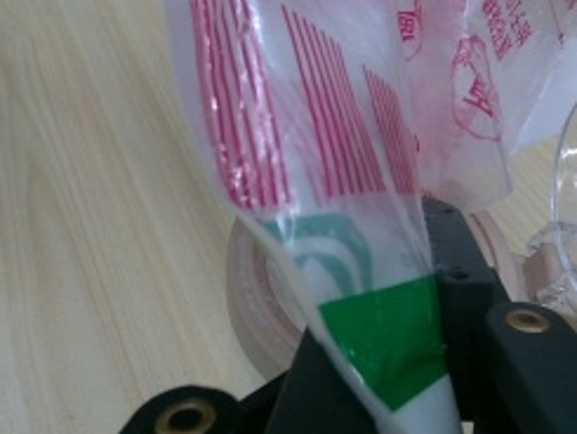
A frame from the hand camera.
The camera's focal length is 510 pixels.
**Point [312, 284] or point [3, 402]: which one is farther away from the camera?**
Point [3, 402] is the more distant one.

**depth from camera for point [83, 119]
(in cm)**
28.2 cm, roughly.

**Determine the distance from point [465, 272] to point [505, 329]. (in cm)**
approx 1.5 cm

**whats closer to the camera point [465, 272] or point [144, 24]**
Pretty sure it's point [465, 272].

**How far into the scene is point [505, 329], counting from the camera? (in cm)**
Its depth is about 6.7 cm.

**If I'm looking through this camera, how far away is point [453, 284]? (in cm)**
I'd say 7.8 cm.

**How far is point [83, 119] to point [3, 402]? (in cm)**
Roughly 14.3 cm.

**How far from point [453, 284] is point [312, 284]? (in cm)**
Roughly 2.5 cm.

